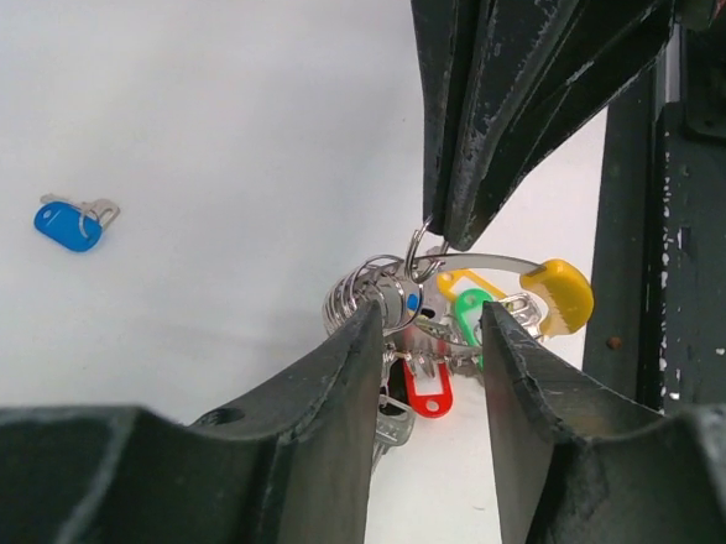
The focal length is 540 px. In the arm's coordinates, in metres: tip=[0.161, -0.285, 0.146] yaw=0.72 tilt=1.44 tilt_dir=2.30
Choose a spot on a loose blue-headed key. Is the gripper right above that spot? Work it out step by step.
Loose blue-headed key: at (71, 225)
Spot straight below the gripper: (435, 432)
Error right in the picture ≈ -0.220 m
Error up in the picture ≈ 0.118 m
Picture right, in the arm's axes = (cos(yaw), sin(yaw)) = (cos(0.72), sin(0.72)) = (0.752, 0.659)
Picture up, in the arm's axes = (-sin(yaw), cos(yaw)) = (-0.659, 0.752)
Move = error right × picture right + error up × picture up = -0.220 × (0.752, 0.659) + 0.118 × (-0.659, 0.752) = (-0.243, -0.056) m
Goal = tip + move = (0.161, -0.285) + (-0.243, -0.056) = (-0.082, -0.341) m
Length of the move = √((-0.243)² + (-0.056)²) = 0.249 m
Lined up (within 0.02 m)? 0.249 ≥ 0.02, so no
